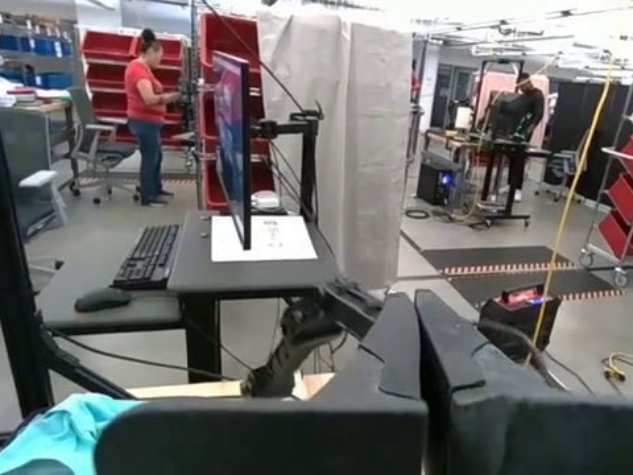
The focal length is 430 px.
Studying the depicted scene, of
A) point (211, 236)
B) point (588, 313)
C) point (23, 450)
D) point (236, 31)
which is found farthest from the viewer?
point (588, 313)

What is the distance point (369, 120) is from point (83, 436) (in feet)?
6.624

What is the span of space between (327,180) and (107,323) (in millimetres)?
1476

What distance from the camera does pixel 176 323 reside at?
1103 mm

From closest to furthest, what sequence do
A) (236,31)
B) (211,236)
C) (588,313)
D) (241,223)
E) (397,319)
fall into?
(397,319)
(241,223)
(211,236)
(236,31)
(588,313)

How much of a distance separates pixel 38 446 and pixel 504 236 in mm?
4738

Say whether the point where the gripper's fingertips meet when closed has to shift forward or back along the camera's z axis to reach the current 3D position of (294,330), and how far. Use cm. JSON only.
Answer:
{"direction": "forward", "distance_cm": 48.3}

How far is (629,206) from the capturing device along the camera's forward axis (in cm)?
350.1

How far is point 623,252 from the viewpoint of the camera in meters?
3.585

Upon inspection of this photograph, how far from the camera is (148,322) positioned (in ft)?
3.525

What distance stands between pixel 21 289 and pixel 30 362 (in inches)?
4.91

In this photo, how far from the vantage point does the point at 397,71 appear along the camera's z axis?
224.1cm

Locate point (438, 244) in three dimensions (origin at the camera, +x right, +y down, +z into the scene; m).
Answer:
(1.262, 0.074, 4.278)

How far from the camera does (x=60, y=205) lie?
107.84 inches

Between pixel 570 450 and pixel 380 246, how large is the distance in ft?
8.885

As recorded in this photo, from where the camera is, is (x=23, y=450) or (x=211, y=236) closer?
(x=23, y=450)

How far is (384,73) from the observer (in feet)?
7.268

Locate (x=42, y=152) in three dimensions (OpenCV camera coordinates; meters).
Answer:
(-1.708, -0.535, 2.846)

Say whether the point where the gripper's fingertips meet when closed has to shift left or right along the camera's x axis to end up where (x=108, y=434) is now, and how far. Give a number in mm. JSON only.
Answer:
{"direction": "left", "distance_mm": 38}

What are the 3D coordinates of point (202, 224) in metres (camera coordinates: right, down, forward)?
(-0.375, -0.042, 1.463)

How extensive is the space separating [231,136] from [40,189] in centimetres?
202.0

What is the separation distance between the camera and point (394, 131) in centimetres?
237.9

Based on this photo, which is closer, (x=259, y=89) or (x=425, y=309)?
(x=425, y=309)

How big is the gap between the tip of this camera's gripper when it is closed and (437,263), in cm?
386.9

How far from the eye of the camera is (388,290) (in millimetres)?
2865

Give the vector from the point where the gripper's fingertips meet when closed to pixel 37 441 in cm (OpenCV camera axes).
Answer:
(-36.3, 23.1, 44.7)

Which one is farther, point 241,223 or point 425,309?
point 241,223
